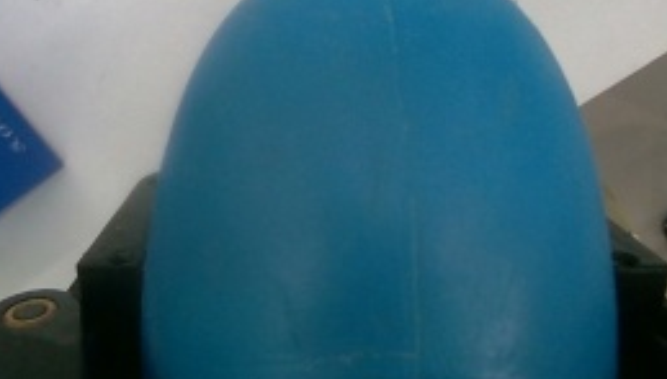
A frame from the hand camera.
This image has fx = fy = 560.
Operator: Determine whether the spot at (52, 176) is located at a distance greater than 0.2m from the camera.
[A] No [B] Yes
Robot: [B] Yes
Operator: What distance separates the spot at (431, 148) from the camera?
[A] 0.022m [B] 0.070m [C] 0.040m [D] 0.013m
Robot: [B] 0.070m
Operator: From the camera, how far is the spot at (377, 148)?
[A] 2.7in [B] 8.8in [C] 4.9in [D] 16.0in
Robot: [A] 2.7in
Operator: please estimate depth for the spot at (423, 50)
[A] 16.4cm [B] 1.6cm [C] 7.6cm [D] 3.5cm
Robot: [C] 7.6cm
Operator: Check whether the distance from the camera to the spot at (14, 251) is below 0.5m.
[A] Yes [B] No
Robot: [A] Yes
